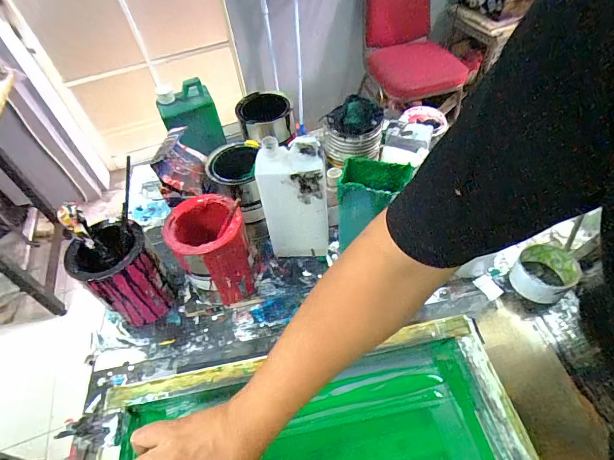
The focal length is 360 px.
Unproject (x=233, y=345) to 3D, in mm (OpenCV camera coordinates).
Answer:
(-112, 177, 556)

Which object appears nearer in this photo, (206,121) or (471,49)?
(206,121)

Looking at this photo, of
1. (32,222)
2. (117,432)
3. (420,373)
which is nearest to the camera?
(117,432)

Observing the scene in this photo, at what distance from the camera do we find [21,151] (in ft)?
5.363

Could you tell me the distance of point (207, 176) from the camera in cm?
58.3

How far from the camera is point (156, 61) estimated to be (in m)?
1.879

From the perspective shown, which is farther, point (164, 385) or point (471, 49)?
point (471, 49)

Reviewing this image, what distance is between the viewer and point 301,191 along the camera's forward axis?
0.508 meters

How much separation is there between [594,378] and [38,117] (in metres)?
2.135

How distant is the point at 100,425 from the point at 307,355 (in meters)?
0.303

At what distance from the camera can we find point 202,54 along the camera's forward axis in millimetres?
2021

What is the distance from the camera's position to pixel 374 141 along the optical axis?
0.642m

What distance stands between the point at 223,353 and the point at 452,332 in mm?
333

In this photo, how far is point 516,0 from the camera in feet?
5.644

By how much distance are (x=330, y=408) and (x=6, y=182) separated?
1.814m

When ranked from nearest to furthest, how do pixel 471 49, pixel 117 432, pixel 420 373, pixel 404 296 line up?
1. pixel 404 296
2. pixel 117 432
3. pixel 420 373
4. pixel 471 49

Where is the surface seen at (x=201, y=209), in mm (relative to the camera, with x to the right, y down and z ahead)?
(-155, -29, 534)

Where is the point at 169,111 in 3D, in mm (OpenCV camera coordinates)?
(-230, -198, 610)

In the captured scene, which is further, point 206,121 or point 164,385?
point 206,121

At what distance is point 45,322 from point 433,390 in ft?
5.568

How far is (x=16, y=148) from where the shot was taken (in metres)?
1.612

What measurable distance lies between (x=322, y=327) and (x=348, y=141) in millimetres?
385

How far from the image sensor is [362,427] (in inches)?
18.38
